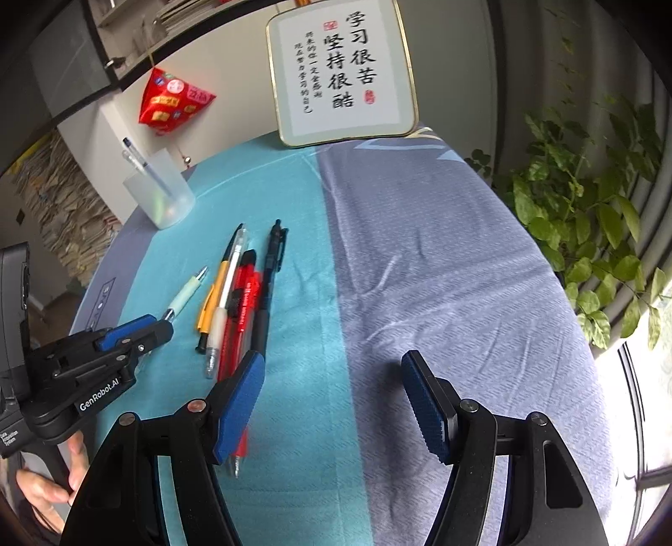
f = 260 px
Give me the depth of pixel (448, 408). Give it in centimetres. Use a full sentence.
Pixel (448, 408) is at a depth of 7.3 centimetres.

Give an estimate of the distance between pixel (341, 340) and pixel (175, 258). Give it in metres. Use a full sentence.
A straight line from pixel (341, 340) to pixel (175, 258) would be 0.218 metres long.

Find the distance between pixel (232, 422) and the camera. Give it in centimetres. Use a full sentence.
Pixel (232, 422) sits 7.7 centimetres from the camera.

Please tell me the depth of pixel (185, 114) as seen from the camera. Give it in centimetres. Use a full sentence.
From the viewpoint of this photo, pixel (185, 114) is 46.1 centimetres away.

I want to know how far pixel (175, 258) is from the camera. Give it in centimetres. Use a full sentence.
Relative to the camera, pixel (175, 258) sits at a depth of 24.9 centimetres.

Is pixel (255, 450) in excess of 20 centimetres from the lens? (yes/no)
no

